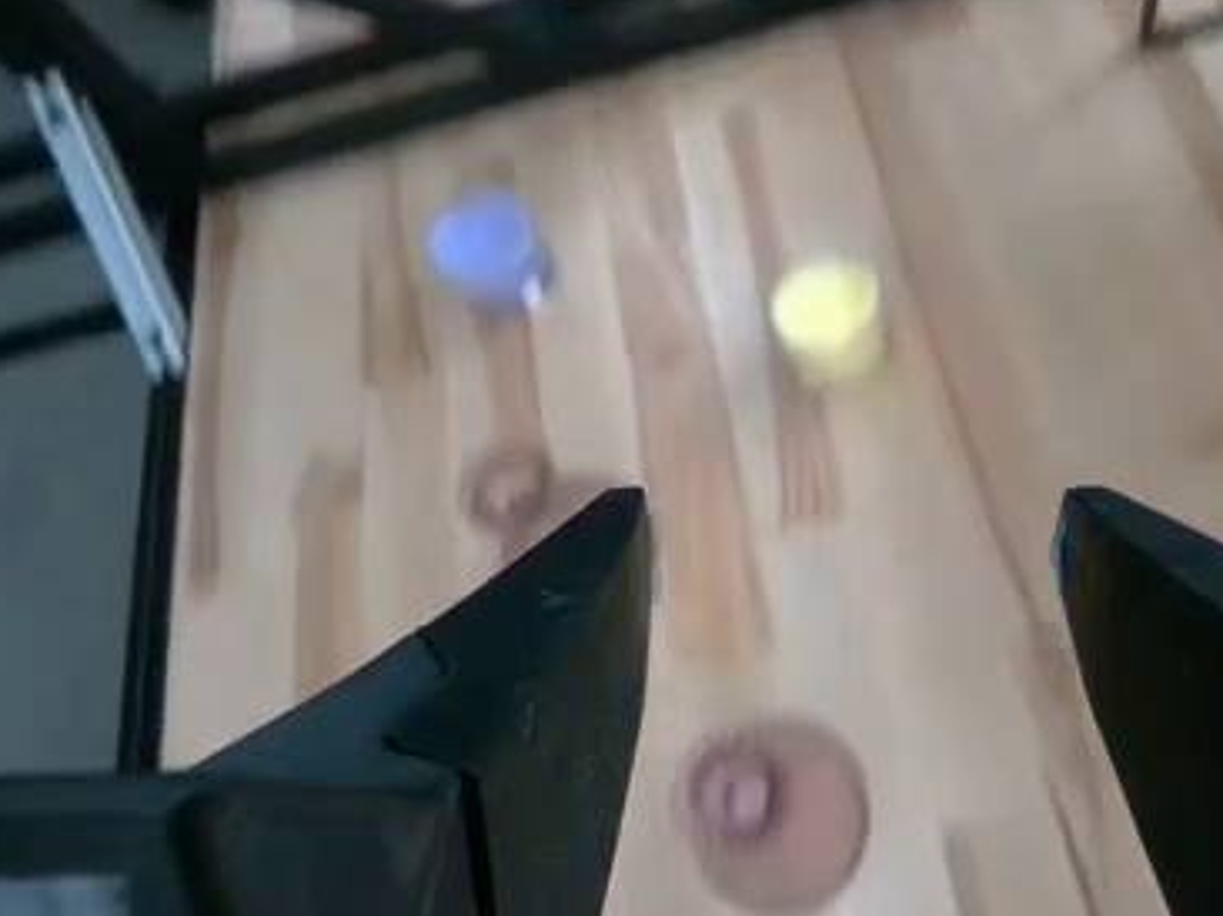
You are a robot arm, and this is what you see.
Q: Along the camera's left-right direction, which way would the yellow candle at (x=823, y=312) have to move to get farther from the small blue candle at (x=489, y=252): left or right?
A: right
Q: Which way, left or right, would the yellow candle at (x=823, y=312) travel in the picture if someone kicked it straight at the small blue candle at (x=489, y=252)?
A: left
